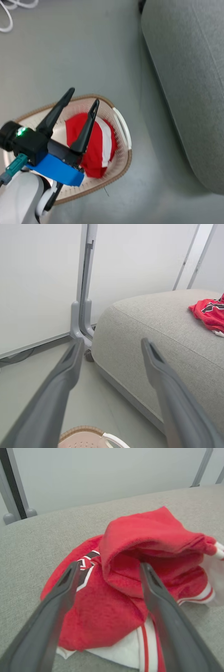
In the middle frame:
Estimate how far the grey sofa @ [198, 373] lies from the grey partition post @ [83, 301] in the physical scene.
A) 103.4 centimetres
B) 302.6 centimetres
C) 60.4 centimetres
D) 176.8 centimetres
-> C
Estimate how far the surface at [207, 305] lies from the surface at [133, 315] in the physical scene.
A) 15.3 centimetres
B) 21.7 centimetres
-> B
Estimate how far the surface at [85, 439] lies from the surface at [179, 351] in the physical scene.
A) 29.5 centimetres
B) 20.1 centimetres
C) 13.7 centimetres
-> A
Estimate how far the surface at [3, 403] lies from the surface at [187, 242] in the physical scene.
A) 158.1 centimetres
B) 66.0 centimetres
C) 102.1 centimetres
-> A
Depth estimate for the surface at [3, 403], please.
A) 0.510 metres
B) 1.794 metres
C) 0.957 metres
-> A
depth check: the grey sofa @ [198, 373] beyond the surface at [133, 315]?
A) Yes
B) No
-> B
